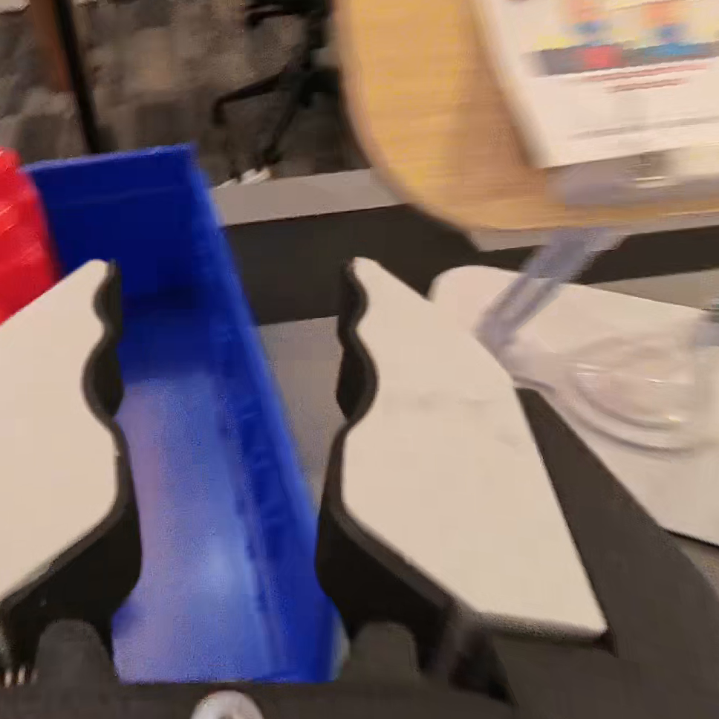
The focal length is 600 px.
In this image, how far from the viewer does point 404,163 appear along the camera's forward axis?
0.646ft

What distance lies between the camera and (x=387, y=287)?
0.388ft

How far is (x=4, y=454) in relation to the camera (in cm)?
7.2

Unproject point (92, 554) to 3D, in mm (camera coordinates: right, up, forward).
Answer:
(-31, -22, 65)

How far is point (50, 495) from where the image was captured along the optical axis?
0.068 m

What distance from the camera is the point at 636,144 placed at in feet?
0.628

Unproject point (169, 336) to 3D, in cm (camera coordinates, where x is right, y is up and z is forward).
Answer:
(-12.4, 1.5, 36.9)

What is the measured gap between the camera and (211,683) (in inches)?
2.07

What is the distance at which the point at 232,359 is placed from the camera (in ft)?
0.886

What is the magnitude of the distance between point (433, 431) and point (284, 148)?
211.0 centimetres

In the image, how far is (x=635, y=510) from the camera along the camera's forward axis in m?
0.083

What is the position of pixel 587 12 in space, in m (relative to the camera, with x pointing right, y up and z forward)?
(0.071, 0.113, 0.206)

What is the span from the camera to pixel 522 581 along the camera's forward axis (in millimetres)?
72
